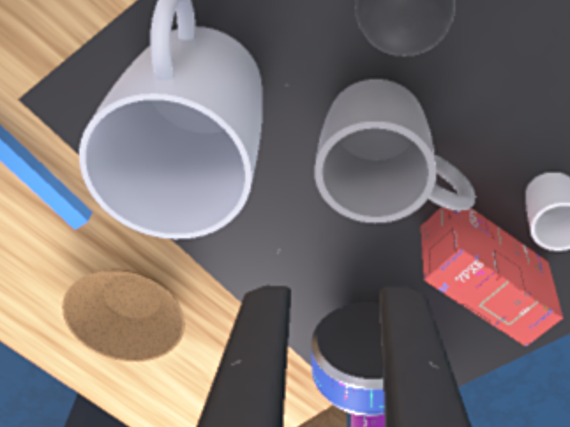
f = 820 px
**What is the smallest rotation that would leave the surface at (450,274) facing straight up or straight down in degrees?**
1°

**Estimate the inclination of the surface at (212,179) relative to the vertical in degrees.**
3°

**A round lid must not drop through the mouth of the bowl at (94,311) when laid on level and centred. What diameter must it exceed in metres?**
0.09 m

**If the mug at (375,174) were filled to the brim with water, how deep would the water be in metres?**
0.06 m

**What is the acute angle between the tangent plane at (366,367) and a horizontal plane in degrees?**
90°

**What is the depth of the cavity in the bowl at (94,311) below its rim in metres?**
0.02 m

